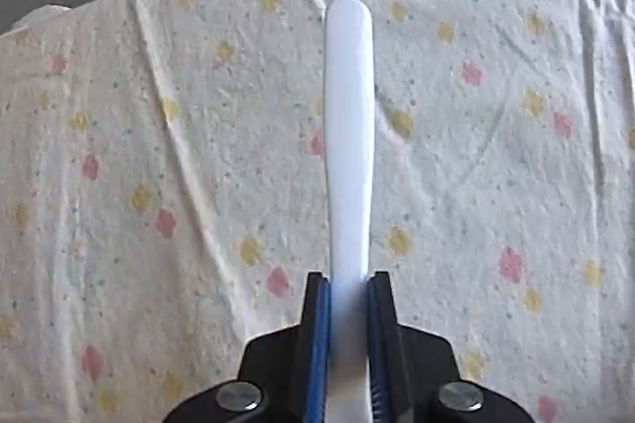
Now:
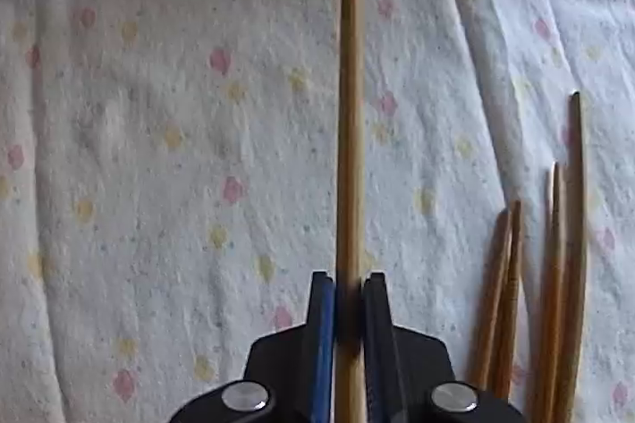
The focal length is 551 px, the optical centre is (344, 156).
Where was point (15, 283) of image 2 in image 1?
out of view
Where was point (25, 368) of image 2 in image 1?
out of view
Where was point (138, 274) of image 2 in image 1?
out of view
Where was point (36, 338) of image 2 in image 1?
out of view
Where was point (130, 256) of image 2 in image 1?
out of view
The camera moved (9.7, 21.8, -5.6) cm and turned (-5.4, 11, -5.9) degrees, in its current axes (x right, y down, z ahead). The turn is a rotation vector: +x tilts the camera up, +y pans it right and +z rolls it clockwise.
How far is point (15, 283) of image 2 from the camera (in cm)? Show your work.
Same point in image 1: out of view, so can't triangulate
Estimated depth ≈ 16.6 cm
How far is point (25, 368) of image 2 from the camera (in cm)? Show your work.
Same point in image 1: out of view, so can't triangulate
Estimated depth ≈ 16.0 cm
